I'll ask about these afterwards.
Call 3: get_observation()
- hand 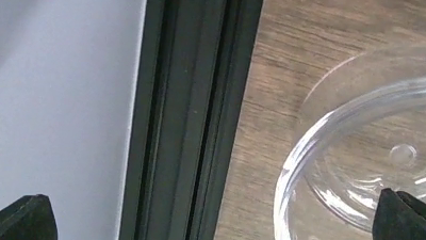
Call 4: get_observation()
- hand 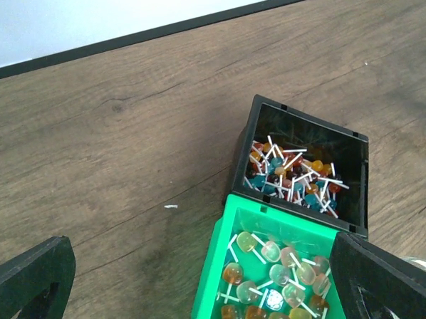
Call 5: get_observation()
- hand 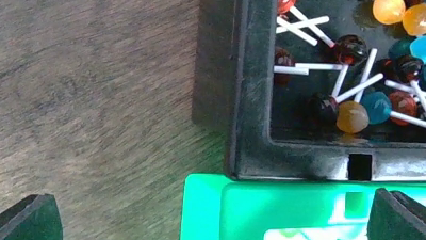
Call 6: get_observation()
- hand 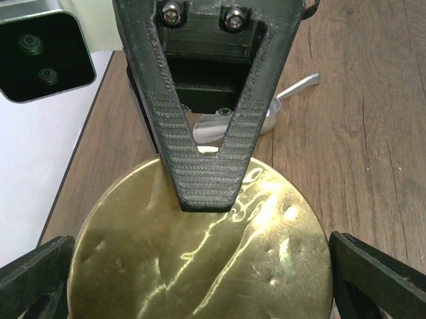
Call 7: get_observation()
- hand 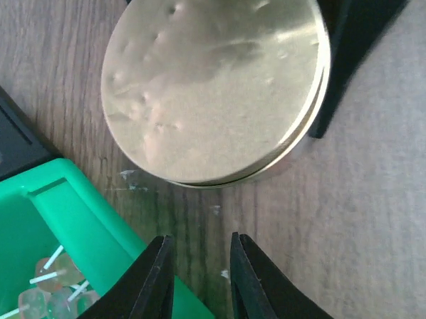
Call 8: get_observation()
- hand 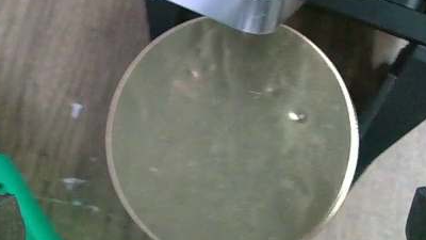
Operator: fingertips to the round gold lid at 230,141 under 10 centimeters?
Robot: Yes
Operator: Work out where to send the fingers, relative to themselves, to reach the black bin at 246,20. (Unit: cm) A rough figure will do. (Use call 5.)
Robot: Right: 1 centimeter, then up: 4 centimeters, then forward: 2 centimeters
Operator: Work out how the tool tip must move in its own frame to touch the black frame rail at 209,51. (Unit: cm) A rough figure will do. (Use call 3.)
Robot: Left: 0 centimeters, then up: 0 centimeters, then forward: 9 centimeters
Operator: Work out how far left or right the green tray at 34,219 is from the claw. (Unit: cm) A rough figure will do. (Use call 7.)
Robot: Left: 10 centimeters
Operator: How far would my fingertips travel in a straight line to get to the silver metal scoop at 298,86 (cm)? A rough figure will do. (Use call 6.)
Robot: Around 31 centimeters
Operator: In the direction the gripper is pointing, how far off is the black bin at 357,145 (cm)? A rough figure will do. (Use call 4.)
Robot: Around 23 centimeters
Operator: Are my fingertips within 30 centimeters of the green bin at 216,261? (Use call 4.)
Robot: Yes
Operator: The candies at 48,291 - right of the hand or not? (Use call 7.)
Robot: No
